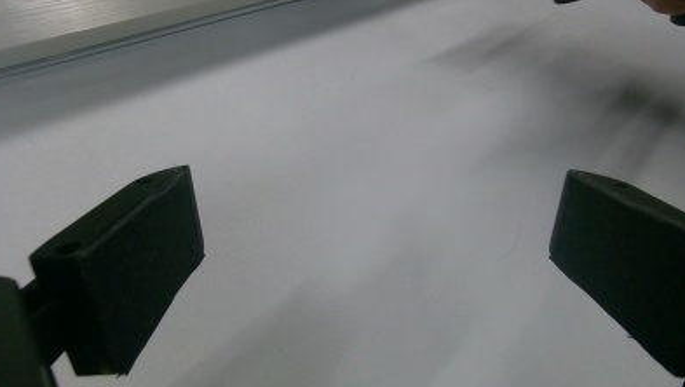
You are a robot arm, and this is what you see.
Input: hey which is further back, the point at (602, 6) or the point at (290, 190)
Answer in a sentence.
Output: Between the point at (602, 6) and the point at (290, 190), the object deeper in the scene is the point at (602, 6).
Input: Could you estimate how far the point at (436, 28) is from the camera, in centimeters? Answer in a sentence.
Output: Along the camera's viewing axis, the point at (436, 28) is 28.8 centimeters out.
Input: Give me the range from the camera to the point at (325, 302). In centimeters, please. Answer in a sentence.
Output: Measured from the camera, the point at (325, 302) is 14.1 centimeters away.
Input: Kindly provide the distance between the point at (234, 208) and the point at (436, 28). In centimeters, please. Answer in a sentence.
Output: The point at (234, 208) and the point at (436, 28) sit about 21.8 centimeters from each other.
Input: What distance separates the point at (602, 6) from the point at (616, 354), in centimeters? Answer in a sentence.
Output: The straight-line distance between the point at (602, 6) and the point at (616, 354) is 36.9 centimeters.
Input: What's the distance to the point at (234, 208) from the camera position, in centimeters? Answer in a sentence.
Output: The point at (234, 208) appears at a camera distance of 16.2 centimeters.
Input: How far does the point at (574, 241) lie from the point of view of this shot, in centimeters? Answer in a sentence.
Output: The camera sees the point at (574, 241) at a depth of 8.7 centimeters.
